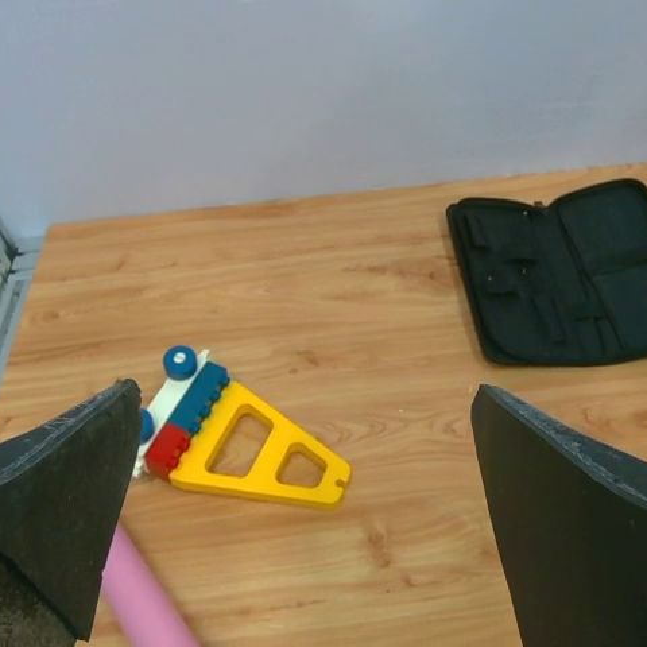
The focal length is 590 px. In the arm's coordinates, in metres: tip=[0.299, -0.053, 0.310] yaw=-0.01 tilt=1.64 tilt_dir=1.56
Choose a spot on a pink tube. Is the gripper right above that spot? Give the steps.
Pink tube: at (148, 623)
Spot straight below the gripper: below the image
Gap right in the image ~ -0.120 m
Gap up in the image ~ 0.024 m
Image right, in the arm's axes = (cos(yaw), sin(yaw)) = (cos(-0.01), sin(-0.01)) = (1.000, -0.010)
Image up, in the arm's axes = (-sin(yaw), cos(yaw)) = (0.010, 1.000)
Move = gap right * image right + gap up * image up = -0.120 * (1.000, -0.010) + 0.024 * (0.010, 1.000) = (-0.120, 0.025) m
Goal = tip + move = (0.299, -0.053) + (-0.120, 0.025) = (0.179, -0.028) m
Distance to move = sqrt((-0.120)**2 + 0.025**2) = 0.123 m
Lined up (within 0.02 m)? 0.123 >= 0.02, so no
